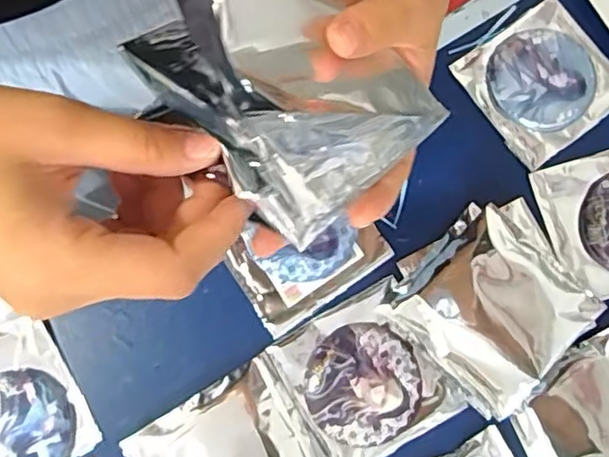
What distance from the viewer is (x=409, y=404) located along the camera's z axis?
389 millimetres

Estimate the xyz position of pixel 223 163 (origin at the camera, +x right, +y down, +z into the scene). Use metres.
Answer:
(-0.028, -0.023, 0.229)

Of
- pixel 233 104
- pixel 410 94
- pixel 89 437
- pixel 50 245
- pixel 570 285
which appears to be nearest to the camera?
pixel 50 245

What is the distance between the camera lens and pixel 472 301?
0.37 m

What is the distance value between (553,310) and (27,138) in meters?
0.29

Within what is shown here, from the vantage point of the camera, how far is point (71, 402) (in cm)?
42.7

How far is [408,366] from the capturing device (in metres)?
0.40

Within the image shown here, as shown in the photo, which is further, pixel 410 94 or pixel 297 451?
pixel 297 451

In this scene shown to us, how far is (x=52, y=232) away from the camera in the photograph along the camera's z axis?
0.637 ft

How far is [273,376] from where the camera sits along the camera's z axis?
40.5 cm

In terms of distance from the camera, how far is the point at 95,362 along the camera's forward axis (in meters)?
0.43

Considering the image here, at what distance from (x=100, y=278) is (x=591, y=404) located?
29.5 centimetres

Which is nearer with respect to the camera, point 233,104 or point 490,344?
point 233,104

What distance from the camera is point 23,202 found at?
0.20 m

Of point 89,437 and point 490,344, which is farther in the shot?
point 89,437

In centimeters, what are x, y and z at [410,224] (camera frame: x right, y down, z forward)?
(7.2, -0.3, 41.4)

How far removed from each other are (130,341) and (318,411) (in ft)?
0.43

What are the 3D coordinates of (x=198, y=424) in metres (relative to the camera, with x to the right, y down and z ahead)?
(-0.062, 0.120, 0.403)

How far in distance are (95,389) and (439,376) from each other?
0.721ft

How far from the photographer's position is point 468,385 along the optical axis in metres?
0.37

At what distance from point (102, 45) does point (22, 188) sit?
0.17 metres

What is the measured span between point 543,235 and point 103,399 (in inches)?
11.90

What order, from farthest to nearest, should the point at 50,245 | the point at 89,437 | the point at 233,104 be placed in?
the point at 89,437 → the point at 233,104 → the point at 50,245
